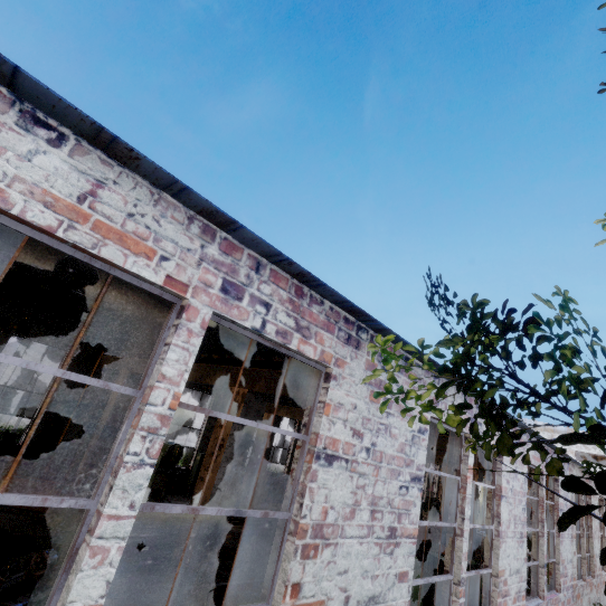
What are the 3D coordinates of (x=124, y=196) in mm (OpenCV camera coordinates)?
(-1351, -814, 2744)

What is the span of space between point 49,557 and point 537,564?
11407 mm

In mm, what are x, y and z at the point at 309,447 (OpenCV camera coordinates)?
(76, 1607, 4039)

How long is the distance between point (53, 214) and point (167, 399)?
5.06 feet

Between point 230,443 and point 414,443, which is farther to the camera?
point 230,443

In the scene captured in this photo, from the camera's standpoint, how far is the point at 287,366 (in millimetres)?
6908

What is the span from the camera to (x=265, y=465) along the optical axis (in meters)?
14.6

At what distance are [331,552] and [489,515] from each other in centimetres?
569

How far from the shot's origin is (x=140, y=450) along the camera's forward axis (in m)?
2.71

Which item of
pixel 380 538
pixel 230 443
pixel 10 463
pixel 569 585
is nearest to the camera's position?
pixel 380 538

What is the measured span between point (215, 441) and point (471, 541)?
40.1ft

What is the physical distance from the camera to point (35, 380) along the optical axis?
18433 mm

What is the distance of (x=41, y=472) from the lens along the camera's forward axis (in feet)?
40.4

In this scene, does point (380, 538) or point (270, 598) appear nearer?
point (270, 598)

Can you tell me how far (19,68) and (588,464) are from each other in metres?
13.9

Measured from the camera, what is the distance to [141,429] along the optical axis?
273 centimetres

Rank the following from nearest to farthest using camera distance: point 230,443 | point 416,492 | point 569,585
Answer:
point 416,492
point 230,443
point 569,585

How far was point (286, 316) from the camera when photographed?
381cm

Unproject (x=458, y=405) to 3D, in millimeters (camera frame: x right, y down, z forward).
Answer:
(1315, 858, 2992)

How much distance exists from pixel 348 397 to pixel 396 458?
1428 mm

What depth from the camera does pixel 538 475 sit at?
2.99m

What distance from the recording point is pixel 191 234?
3111mm

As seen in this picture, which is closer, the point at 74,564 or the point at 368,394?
the point at 74,564
